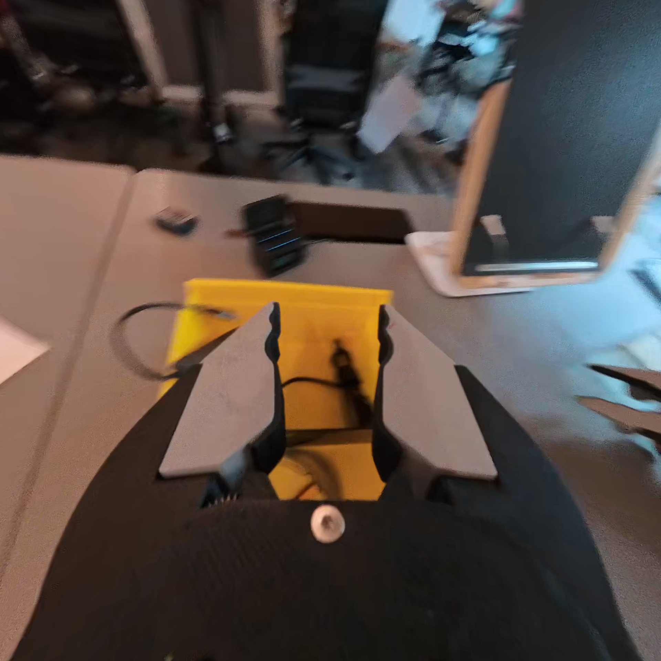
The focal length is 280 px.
In this image, the depth of the yellow bin located at (286, 296) is roughly 0.30 metres.
From the camera's viewpoint, the farther of the spot at (444, 288) and the spot at (181, 405) is the spot at (444, 288).
The distance separating the yellow bin located at (286, 296) and the spot at (181, 405) is roughly 0.23 metres.
